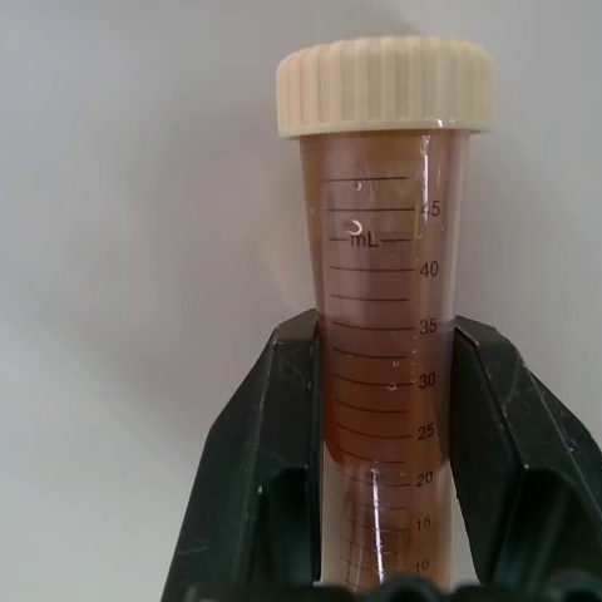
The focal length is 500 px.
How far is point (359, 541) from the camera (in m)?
0.092
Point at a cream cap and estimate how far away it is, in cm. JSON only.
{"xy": [410, 82], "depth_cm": 6.6}
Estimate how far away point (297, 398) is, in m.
0.069
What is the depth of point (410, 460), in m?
0.084
